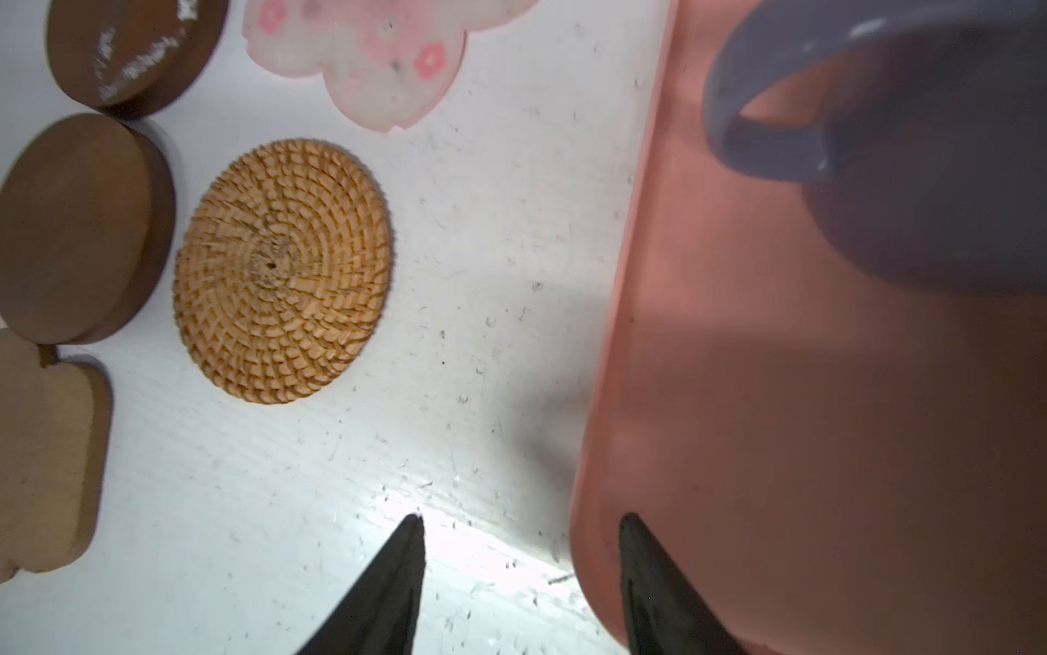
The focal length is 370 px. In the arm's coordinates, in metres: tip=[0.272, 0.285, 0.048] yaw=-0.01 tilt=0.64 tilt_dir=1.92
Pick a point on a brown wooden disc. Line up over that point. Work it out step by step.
Brown wooden disc: pixel (89, 192)
Going straight down, the gripper lands at: (544, 488)
Gap right in the image ~ -0.220 m
Gap up in the image ~ 0.120 m
Image right, in the arm's axes = (cos(yaw), sin(yaw)) = (cos(-0.01), sin(-0.01)) = (1.000, -0.010)
Image up, in the arm's axes = (-sin(yaw), cos(yaw)) = (0.010, 1.000)
Move = gap right * image right + gap up * image up = -0.220 * (1.000, -0.010) + 0.120 * (0.010, 1.000) = (-0.219, 0.122) m
New position = tip + move = (0.272, 0.285) + (-0.219, 0.122) = (0.053, 0.407) m
Distance to move = sqrt((-0.219)**2 + 0.122**2) = 0.251 m
Already lined up (within 0.02 m)? 0.251 >= 0.02, so no
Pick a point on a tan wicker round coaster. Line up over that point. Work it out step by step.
Tan wicker round coaster: pixel (281, 269)
Going straight down, the gripper lands at: (544, 488)
Gap right in the image ~ -0.112 m
Gap up in the image ~ 0.079 m
Image right, in the arm's axes = (cos(yaw), sin(yaw)) = (cos(-0.01), sin(-0.01)) = (1.000, -0.010)
Image up, in the arm's axes = (-sin(yaw), cos(yaw)) = (0.010, 1.000)
Move = gap right * image right + gap up * image up = -0.112 * (1.000, -0.010) + 0.079 * (0.010, 1.000) = (-0.111, 0.080) m
New position = tip + move = (0.272, 0.285) + (-0.111, 0.080) = (0.161, 0.365) m
Distance to move = sqrt((-0.111)**2 + 0.080**2) = 0.137 m
Already lined up (within 0.02 m)? 0.137 >= 0.02, so no
